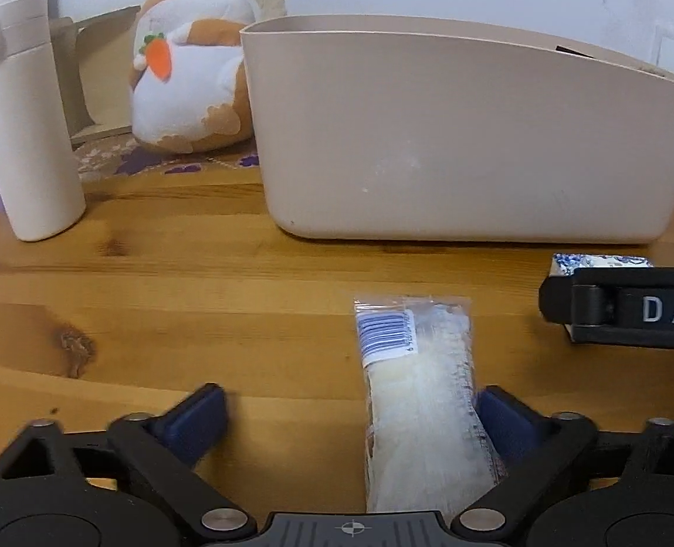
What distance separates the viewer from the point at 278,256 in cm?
24.4

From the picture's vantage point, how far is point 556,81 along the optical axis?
0.562 feet

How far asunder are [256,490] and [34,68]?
27.9cm

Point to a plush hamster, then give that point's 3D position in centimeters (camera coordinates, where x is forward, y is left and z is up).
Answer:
(188,61), at (30.9, 12.1, 17.1)

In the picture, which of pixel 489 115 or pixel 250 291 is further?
pixel 250 291

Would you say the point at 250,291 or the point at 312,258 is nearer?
the point at 250,291

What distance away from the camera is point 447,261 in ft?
0.781

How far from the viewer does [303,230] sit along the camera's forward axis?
24.1 centimetres

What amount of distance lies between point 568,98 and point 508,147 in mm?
40

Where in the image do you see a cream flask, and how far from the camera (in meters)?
[23,115], 0.219 meters

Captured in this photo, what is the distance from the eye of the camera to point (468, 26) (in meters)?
0.331

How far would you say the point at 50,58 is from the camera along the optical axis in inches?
8.85

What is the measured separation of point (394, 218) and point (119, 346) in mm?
153

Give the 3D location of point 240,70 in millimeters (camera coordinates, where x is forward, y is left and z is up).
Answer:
(318, 78, 163)

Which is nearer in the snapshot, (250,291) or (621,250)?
(250,291)

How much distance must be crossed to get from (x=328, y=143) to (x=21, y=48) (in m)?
0.213

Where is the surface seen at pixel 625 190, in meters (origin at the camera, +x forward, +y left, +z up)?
(0.211, -0.166, 0.050)

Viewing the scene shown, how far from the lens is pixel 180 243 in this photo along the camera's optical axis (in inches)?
10.12

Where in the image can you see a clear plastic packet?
[416, 403]

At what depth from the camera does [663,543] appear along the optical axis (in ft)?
0.138
